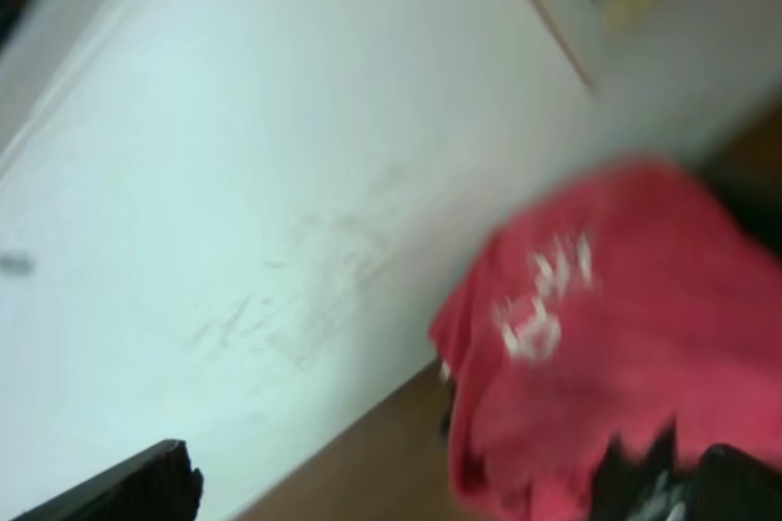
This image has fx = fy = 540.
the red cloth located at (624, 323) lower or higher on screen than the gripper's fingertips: higher
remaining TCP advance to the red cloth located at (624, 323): 181 mm
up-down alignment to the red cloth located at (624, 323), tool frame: down by 74 mm
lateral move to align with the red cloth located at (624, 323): right by 97 mm
